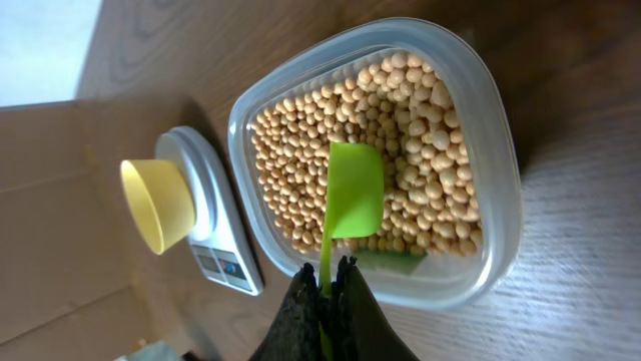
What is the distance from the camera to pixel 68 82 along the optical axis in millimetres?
839

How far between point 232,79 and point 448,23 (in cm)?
21.7

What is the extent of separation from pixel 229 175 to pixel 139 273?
2.547 feet

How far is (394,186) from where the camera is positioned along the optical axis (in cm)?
15.8

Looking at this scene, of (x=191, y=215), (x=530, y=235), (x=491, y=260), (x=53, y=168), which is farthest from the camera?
(x=53, y=168)

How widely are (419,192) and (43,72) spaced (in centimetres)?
94.2

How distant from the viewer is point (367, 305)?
0.07 meters

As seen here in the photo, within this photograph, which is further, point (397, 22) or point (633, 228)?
point (633, 228)

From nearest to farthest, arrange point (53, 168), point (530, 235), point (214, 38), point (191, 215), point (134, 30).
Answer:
1. point (530, 235)
2. point (214, 38)
3. point (191, 215)
4. point (134, 30)
5. point (53, 168)

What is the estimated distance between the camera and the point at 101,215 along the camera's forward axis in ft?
3.30

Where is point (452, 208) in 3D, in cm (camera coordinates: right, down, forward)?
(5.6, 1.2, 13.6)

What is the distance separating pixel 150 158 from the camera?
0.58 meters

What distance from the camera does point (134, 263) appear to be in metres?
0.97

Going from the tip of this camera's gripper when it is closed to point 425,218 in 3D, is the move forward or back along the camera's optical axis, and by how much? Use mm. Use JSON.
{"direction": "forward", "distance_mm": 55}

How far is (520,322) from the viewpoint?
18.2 centimetres

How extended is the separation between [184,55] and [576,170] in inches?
15.14

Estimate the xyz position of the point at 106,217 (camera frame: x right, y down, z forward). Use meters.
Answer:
(-0.664, 0.121, 1.016)

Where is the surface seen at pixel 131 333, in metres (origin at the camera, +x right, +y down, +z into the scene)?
(-0.599, 0.499, 1.039)

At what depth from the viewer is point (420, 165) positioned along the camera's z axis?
0.475ft

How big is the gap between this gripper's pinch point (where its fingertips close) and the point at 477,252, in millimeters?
71

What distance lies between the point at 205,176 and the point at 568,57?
32.5 cm

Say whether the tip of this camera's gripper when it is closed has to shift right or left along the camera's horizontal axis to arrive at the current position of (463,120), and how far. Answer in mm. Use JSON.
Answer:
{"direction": "right", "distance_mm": 46}

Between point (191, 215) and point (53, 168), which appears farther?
point (53, 168)

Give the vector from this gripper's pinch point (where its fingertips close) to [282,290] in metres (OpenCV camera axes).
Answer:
(-0.039, 0.091, 0.272)

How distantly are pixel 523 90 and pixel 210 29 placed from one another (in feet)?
0.95

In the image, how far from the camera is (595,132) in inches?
5.40

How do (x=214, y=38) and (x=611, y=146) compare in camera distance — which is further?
(x=214, y=38)
